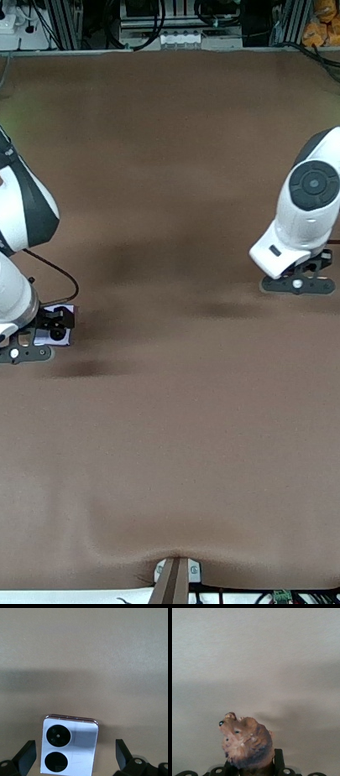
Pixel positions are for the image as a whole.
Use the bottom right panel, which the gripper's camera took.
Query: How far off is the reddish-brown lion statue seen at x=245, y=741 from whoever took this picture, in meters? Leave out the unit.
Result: 0.109
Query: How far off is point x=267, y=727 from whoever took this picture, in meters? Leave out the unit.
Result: 0.198
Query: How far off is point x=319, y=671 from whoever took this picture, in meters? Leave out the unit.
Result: 0.176
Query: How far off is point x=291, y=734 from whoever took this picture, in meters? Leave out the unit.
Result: 0.195
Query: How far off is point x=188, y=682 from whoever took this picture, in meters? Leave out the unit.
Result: 0.203
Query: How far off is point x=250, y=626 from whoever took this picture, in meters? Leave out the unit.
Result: 0.179
